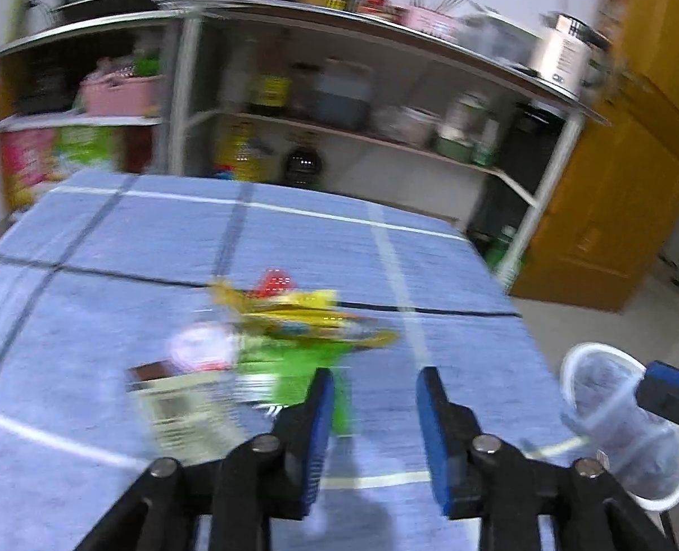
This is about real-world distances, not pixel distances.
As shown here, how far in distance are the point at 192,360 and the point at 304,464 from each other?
0.168m

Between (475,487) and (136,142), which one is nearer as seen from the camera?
(475,487)

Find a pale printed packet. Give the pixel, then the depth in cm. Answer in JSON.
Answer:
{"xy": [176, 407], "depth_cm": 16.5}

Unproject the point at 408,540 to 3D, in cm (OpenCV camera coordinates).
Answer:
(3.3, 14.2, 14.3)

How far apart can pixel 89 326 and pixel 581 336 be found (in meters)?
1.426

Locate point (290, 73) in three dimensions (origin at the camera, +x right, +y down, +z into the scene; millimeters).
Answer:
(-163, -620, 930)

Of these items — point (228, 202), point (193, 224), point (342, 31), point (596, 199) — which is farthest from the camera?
point (596, 199)

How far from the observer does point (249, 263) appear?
310mm

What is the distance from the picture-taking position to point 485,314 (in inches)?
12.73

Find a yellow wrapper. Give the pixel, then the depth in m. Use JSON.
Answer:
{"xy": [311, 311], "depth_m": 0.226}

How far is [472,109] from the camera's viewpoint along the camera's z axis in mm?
910

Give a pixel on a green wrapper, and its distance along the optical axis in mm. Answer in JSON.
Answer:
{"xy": [299, 368], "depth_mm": 196}

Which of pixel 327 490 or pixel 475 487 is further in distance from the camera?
pixel 327 490

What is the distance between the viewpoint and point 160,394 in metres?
0.167

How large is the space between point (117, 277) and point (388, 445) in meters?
0.250

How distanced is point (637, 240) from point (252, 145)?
60.78 inches

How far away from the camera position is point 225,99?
0.925 metres

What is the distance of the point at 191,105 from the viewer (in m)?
0.775

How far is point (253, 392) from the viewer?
192 mm

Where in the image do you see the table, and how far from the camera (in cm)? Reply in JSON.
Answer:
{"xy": [97, 295], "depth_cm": 23.1}

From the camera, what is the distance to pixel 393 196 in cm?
133.1
